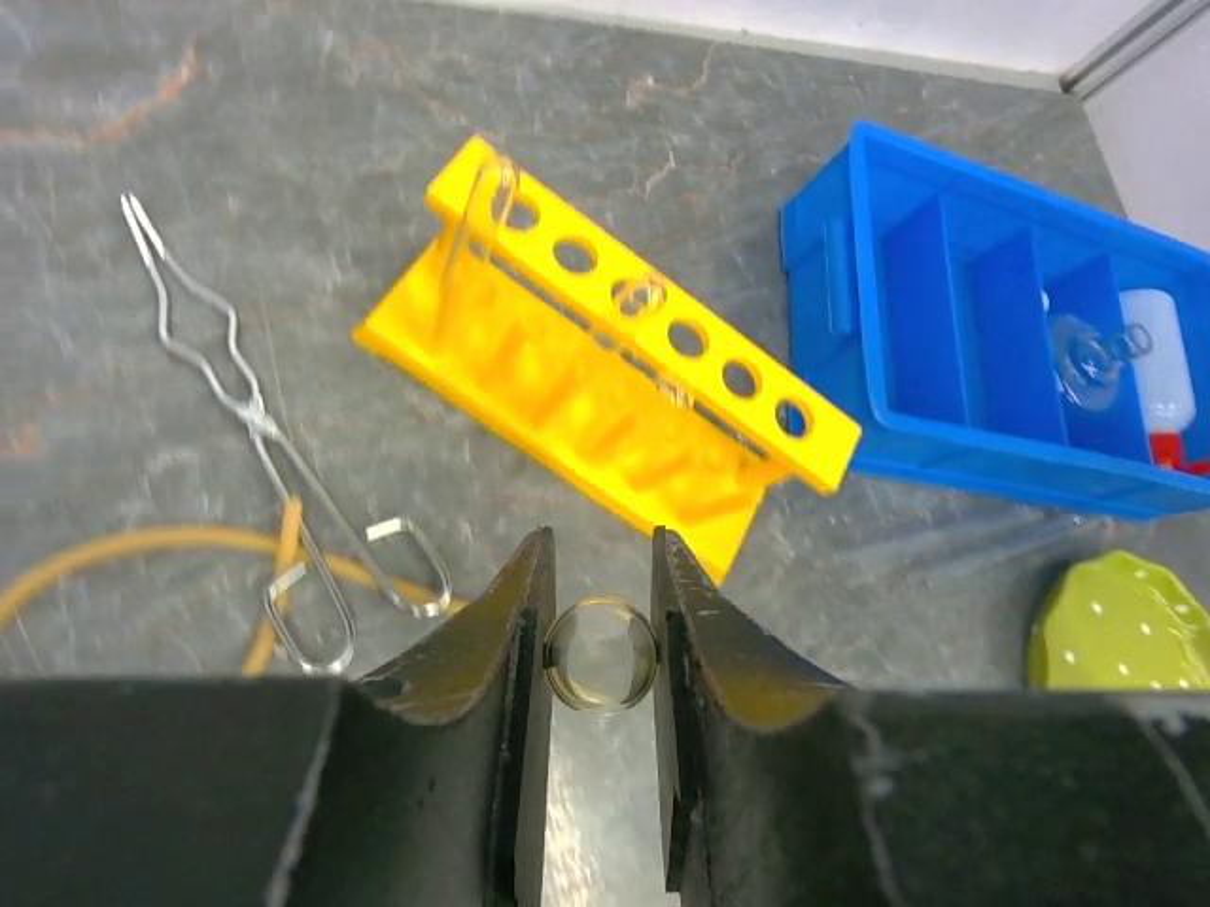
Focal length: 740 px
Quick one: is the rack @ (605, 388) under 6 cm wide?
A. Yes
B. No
B. No
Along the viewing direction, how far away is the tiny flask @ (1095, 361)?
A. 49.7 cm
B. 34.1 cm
A. 49.7 cm
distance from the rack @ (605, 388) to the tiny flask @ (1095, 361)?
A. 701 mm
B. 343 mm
B. 343 mm
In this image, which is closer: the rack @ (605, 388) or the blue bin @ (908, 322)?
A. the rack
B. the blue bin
A. the rack
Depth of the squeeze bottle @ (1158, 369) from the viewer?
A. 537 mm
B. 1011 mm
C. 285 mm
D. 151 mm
A. 537 mm
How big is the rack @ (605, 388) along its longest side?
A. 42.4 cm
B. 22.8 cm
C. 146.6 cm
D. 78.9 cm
B. 22.8 cm
